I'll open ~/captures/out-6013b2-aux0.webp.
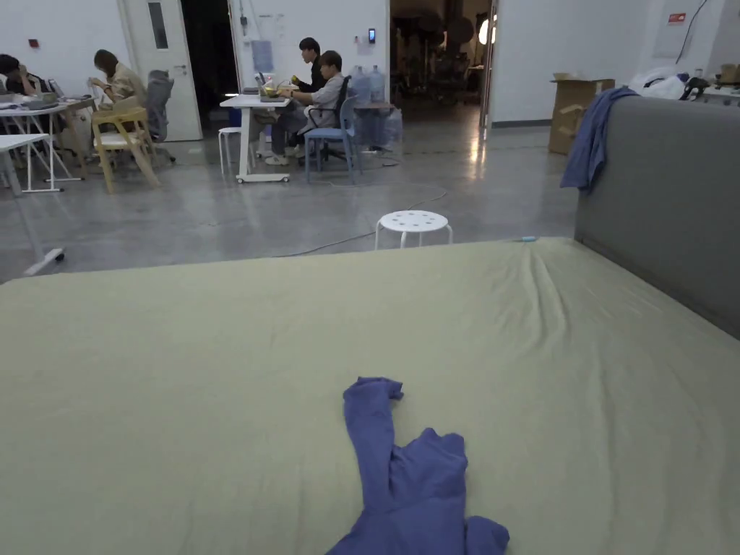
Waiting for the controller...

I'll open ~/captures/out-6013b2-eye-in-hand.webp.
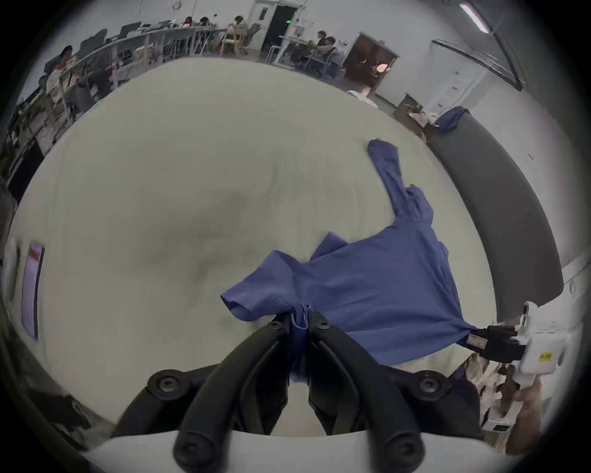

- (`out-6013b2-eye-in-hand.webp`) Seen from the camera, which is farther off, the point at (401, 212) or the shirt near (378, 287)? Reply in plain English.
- The point at (401, 212) is farther.
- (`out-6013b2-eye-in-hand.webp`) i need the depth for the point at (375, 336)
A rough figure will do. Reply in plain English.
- Around 6 inches.
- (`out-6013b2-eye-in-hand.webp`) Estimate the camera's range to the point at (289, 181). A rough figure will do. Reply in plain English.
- Approximately 11 inches.
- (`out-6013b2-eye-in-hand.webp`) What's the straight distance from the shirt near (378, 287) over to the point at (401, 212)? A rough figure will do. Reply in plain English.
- Somewhere around 10 inches.
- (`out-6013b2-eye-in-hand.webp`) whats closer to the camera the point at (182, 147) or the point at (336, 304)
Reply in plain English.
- Pretty sure it's the point at (336, 304).
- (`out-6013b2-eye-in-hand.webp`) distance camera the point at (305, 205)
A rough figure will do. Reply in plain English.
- 11 inches or so.
